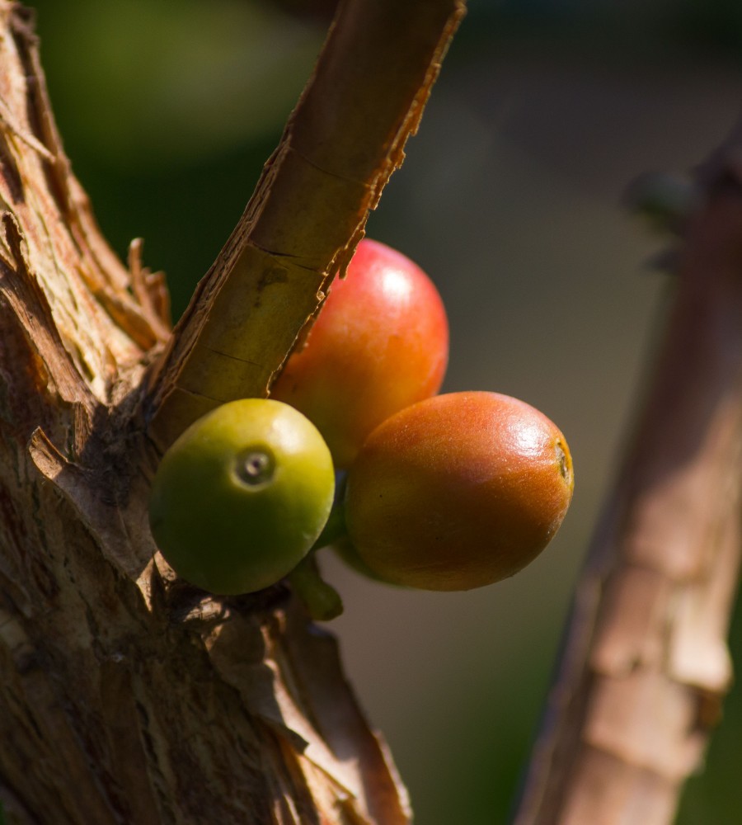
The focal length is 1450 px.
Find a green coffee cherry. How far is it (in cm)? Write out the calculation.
Location: (241, 496)
Opposite edges: (185, 578), (298, 412)
Apparent size = sqrt((298 - 185)^2 + (578 - 412)^2) = 201 px
Physical size: about 1.3 cm
Distance = focal length * physical size / apparent size = 1450 * 1.3 / 201 = 9.4 cm
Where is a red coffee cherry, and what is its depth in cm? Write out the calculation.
Location: (368, 351)
Opposite edges: (325, 440), (414, 263)
Apparent size = sqrt((414 - 325)^2 + (440 - 263)^2) = 198 px
Physical size: about 1.5 cm
Distance = focal length * physical size / apparent size = 1450 * 1.5 / 198 = 11.0 cm
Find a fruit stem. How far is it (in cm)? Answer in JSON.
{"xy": [315, 591], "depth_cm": 10.8}
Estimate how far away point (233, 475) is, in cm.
9.5
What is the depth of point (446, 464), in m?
0.101
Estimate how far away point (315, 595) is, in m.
0.108
